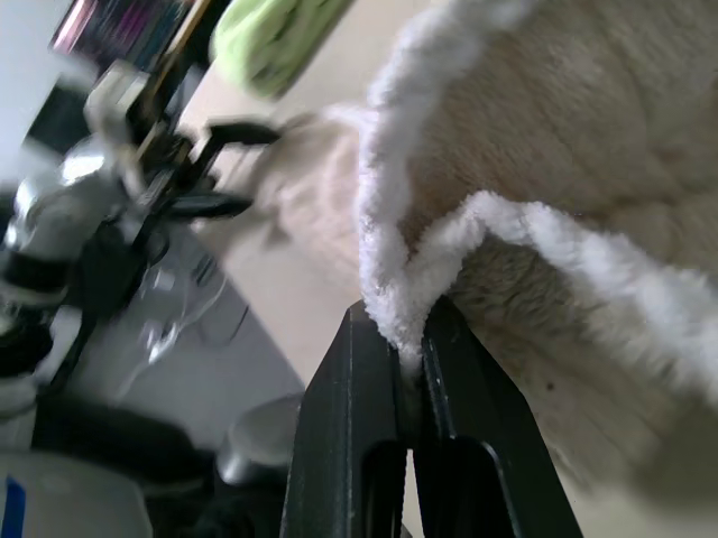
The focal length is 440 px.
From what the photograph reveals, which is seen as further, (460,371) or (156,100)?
(156,100)

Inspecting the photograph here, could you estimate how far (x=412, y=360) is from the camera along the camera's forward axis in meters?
0.068

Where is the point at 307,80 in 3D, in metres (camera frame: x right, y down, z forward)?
(-0.046, -0.177, 0.418)

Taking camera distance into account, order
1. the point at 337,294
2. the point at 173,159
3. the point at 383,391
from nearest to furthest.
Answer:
the point at 383,391, the point at 337,294, the point at 173,159

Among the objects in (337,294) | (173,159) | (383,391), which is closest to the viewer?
(383,391)

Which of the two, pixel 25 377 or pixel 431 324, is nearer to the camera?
pixel 431 324

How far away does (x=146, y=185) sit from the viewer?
334 millimetres

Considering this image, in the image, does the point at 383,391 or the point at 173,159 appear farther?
the point at 173,159

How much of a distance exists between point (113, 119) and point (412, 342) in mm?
333

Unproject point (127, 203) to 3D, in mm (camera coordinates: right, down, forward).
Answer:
(-195, -54, 375)

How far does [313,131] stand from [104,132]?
0.156 meters

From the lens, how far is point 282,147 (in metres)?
0.384

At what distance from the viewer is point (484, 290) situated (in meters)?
0.085

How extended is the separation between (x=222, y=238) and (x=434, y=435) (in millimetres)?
367

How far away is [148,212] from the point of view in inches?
13.58

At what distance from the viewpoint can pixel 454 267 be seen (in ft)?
0.234

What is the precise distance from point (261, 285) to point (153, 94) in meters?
0.167

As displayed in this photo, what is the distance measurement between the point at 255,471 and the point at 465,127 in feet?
1.308

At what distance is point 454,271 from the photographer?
7.2cm

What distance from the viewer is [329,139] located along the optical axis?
0.339 meters

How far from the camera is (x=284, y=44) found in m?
0.429

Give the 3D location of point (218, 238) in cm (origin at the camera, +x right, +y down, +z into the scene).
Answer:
(-12.6, -2.7, 40.5)

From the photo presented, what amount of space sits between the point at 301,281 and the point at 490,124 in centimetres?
22.9
